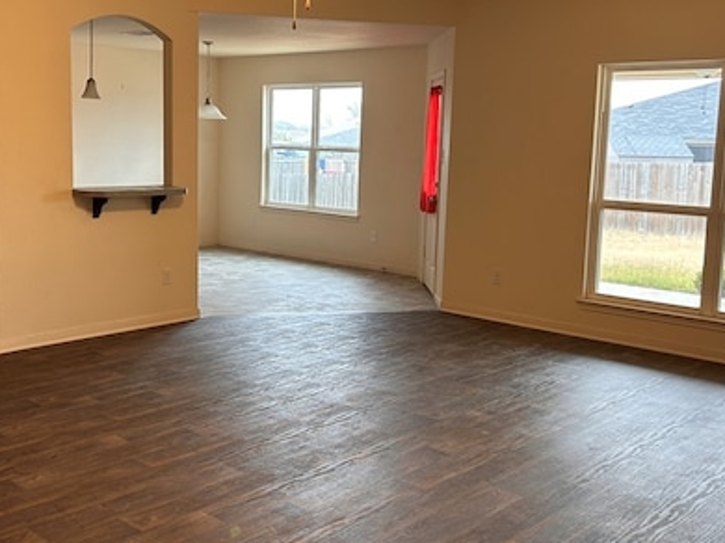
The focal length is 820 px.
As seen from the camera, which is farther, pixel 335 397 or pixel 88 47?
pixel 88 47

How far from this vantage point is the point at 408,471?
352 centimetres

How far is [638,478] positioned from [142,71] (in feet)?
23.8

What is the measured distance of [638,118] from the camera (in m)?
5.89

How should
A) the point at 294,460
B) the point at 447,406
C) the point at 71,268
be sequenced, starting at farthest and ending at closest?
the point at 71,268 > the point at 447,406 > the point at 294,460

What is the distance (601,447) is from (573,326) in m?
2.36

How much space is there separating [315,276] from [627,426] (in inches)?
180

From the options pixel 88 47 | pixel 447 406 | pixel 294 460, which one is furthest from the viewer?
pixel 88 47

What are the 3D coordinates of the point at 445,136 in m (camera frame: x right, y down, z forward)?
(0.68, -1.12, 6.89)

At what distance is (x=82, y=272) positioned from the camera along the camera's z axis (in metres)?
5.44

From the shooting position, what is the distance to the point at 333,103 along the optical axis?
363 inches

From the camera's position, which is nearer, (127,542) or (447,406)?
(127,542)

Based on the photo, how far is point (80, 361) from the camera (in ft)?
16.1

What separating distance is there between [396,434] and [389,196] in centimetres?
507

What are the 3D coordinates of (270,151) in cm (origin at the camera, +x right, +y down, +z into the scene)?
(-112, -145, 985)

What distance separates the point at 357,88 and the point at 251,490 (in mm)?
6387

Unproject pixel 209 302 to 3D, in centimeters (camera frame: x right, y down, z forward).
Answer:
(-129, 26, 681)

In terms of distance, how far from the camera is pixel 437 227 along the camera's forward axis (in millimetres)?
7302

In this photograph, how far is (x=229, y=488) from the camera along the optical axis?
3247 millimetres

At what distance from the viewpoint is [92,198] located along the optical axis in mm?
5315

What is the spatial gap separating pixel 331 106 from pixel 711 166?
4.63m

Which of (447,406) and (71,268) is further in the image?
(71,268)

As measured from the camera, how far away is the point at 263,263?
909cm
